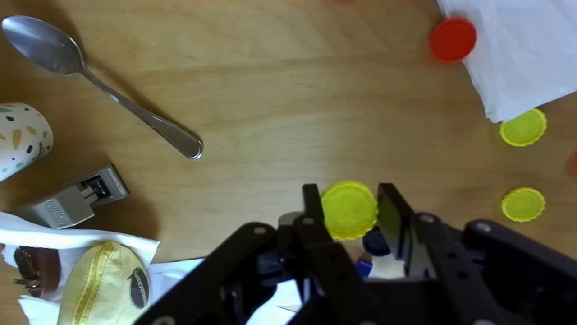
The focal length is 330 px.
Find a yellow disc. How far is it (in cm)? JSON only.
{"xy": [347, 199], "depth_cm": 16.3}
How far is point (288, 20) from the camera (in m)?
0.268
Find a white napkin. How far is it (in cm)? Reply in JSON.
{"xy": [519, 62], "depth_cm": 25.2}
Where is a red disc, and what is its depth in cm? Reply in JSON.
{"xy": [453, 36], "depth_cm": 24.7}
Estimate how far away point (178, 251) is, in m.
0.372
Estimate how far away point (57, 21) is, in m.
0.297
